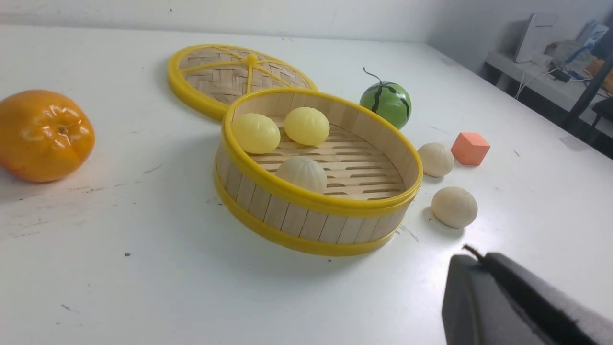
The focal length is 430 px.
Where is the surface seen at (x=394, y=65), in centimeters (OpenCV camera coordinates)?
(17.9, -23.8, 91.5)

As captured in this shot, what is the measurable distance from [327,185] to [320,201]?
0.084m

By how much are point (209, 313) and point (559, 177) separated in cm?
60.2

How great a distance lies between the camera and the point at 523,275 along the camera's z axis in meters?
0.102

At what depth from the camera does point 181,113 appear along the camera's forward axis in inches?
21.44

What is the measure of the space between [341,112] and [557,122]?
0.804 m

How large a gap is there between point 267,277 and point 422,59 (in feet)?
2.552

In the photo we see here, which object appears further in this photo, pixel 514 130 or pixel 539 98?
pixel 539 98

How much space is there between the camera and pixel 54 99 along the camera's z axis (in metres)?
0.381

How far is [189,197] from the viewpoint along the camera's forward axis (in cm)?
42.8

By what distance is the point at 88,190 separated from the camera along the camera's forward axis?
1.310ft

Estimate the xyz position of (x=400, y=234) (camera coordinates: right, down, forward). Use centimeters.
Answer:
(9.8, 6.1, 46.9)

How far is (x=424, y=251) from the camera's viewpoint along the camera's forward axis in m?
0.457

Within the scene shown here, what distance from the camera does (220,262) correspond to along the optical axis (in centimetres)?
37.4

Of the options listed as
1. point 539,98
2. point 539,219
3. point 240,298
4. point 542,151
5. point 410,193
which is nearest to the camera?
point 240,298

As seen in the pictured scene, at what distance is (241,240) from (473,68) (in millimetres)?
1099

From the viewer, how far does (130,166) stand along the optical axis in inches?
17.31

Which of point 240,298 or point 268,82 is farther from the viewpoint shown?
point 268,82

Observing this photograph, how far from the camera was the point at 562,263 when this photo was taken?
0.507m

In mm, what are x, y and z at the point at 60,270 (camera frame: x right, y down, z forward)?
(-187, 69, 328)

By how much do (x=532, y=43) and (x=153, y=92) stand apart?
108.2 cm

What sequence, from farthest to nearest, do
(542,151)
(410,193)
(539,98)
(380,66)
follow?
(539,98) > (380,66) > (542,151) > (410,193)

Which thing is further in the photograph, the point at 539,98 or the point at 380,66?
the point at 539,98
